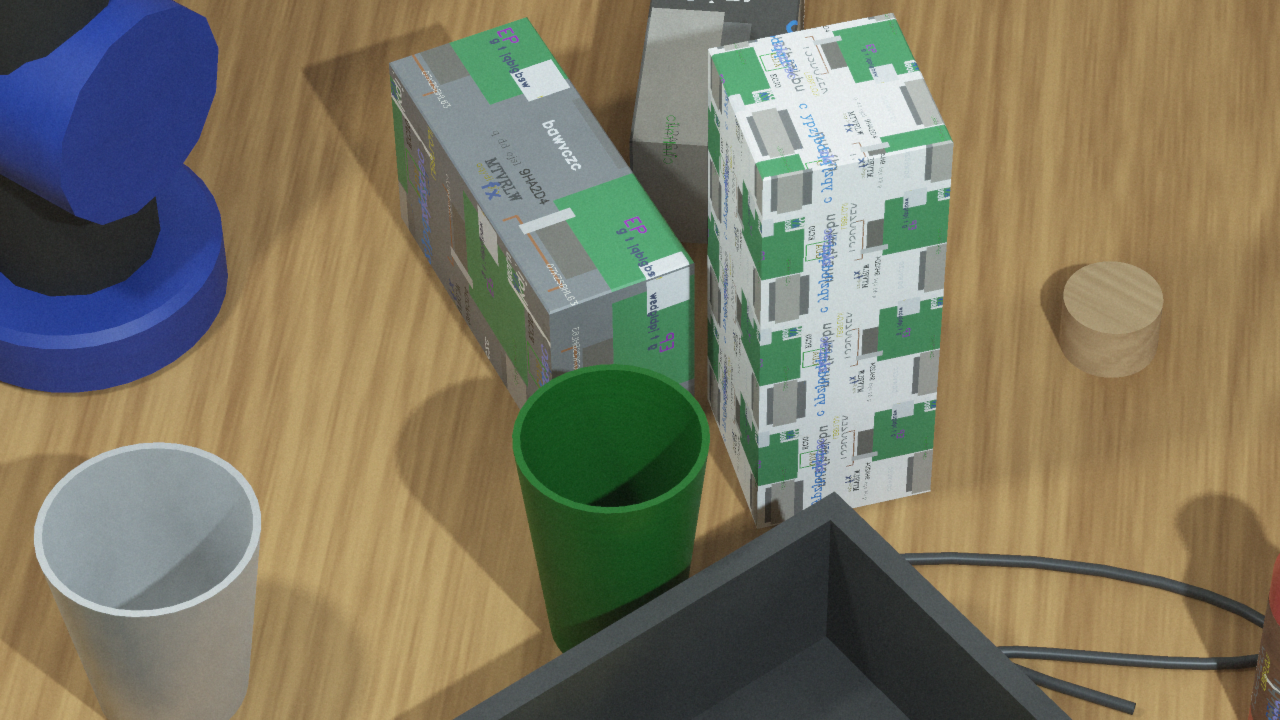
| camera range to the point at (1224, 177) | 1.74 m |
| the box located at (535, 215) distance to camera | 1.59 m |
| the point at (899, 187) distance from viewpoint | 1.48 m |
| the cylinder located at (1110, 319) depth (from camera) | 1.64 m |
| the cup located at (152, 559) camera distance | 1.55 m |
